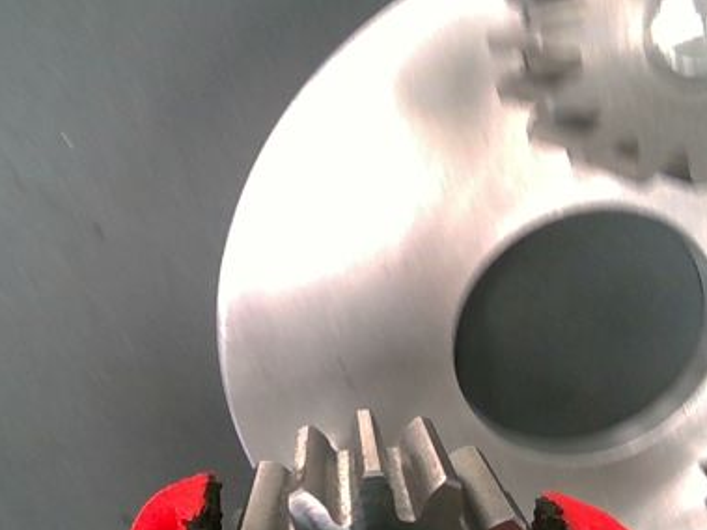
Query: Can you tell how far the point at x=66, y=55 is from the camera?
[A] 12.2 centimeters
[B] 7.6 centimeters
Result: A
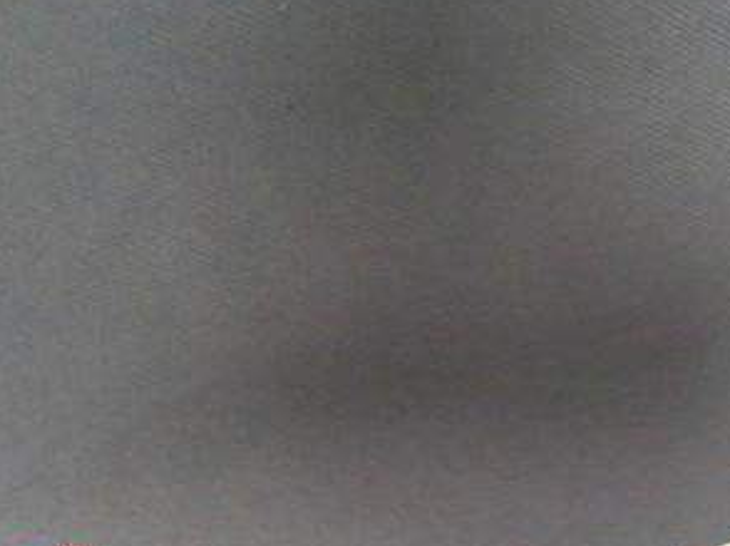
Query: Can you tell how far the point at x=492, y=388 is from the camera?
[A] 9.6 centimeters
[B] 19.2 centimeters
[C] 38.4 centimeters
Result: B
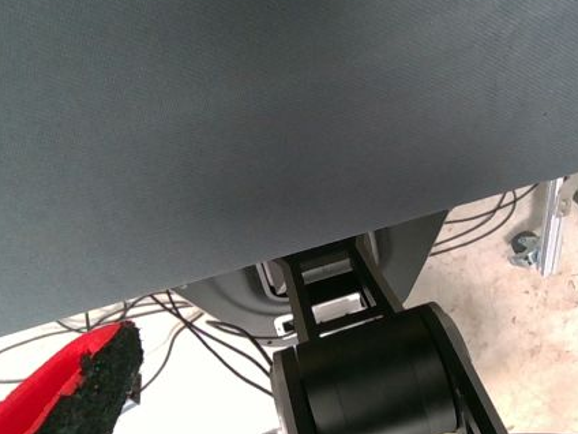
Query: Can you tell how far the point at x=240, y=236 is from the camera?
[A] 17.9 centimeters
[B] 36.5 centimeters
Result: A
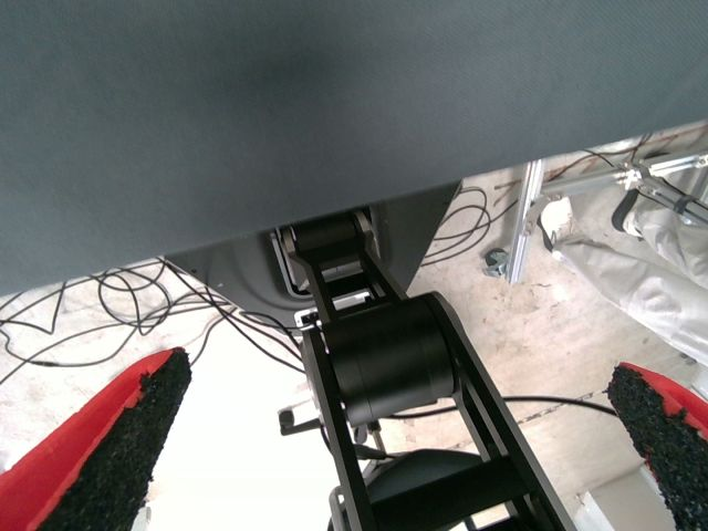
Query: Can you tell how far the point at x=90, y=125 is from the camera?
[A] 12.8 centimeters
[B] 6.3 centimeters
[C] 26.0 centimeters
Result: A
